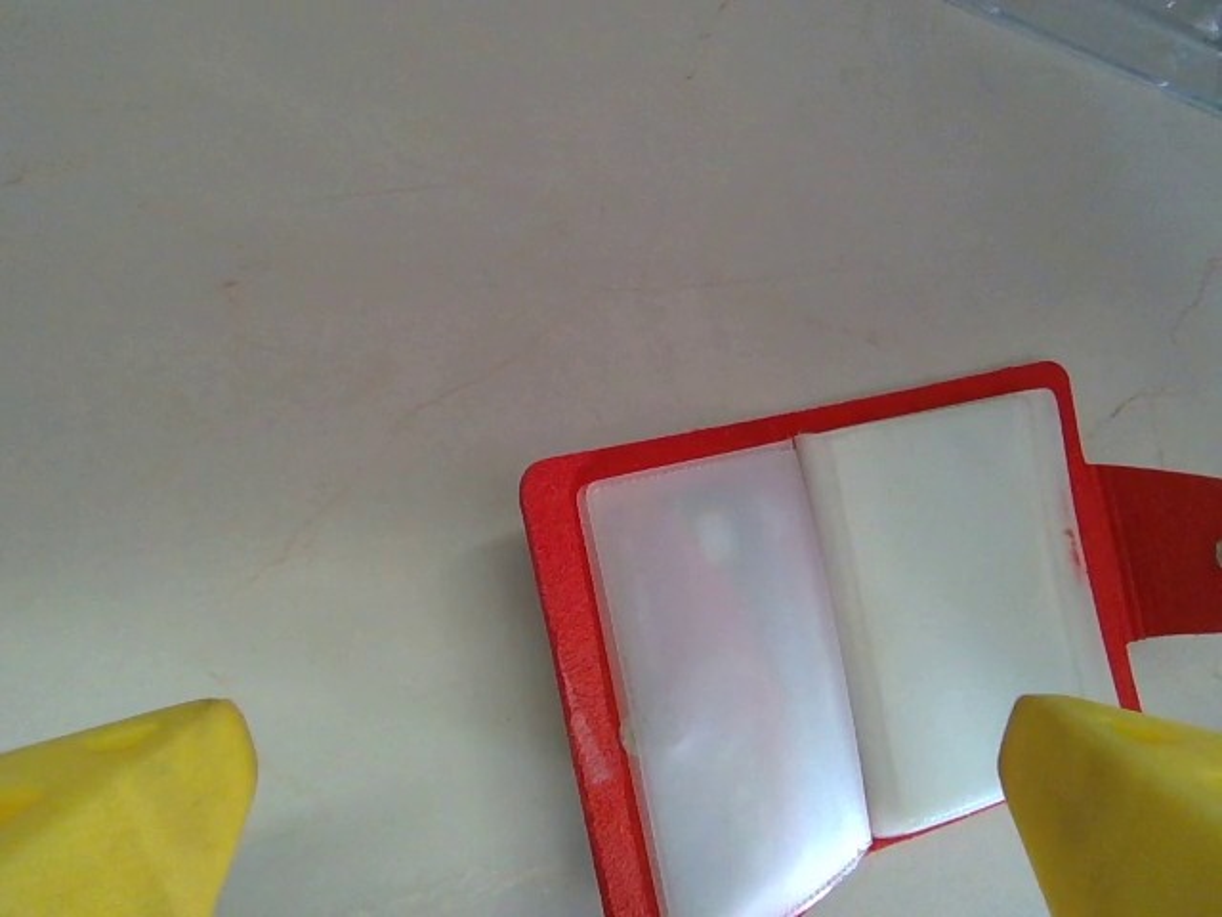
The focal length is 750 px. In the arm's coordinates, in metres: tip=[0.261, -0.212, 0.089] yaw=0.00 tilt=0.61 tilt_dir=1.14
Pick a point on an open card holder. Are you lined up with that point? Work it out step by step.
Open card holder: pixel (821, 633)
Going straight down, the gripper lands at: (528, 651)
Error right in the image ≈ 0.070 m
Error up in the image ≈ 0.002 m
Image right, in the arm's axes = (cos(yaw), sin(yaw)) = (cos(0.00), sin(0.00)) = (1.000, 0.000)
Image up, in the arm's axes = (-sin(yaw), cos(yaw)) = (0.000, 1.000)
Move = error right * image right + error up * image up = 0.070 * (1.000, 0.000) + 0.002 * (0.000, 1.000) = (0.070, 0.002) m
New position = tip + move = (0.261, -0.212) + (0.070, 0.002) = (0.331, -0.210) m
Distance to move = sqrt(0.070^2 + 0.002^2) = 0.070 m
Lined up (within 0.02 m)? 0.070 >= 0.02, so no
